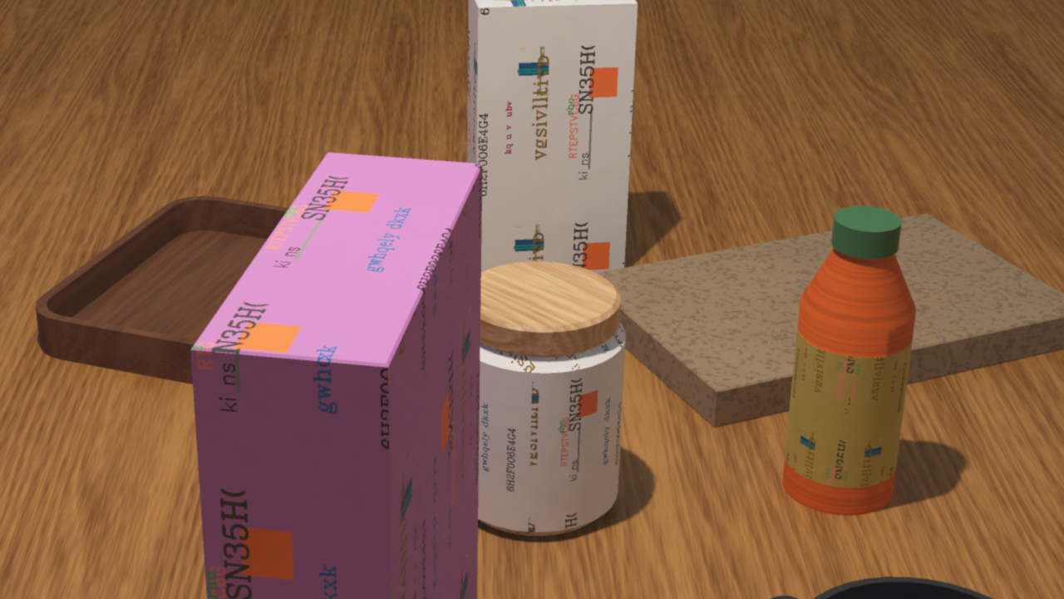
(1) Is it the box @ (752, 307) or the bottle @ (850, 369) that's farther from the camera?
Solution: the box
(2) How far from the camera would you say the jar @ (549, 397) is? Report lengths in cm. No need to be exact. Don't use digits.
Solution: seventy-eight centimetres
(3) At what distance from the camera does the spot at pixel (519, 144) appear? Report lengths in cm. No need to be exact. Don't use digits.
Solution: one hundred three centimetres
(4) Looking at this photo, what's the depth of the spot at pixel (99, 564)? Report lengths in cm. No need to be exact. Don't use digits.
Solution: seventy-nine centimetres
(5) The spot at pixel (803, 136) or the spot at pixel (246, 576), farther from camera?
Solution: the spot at pixel (803, 136)
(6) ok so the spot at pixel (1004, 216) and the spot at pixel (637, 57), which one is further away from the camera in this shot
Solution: the spot at pixel (637, 57)
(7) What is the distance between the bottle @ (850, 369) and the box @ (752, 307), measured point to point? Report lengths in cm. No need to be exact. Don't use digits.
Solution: nineteen centimetres
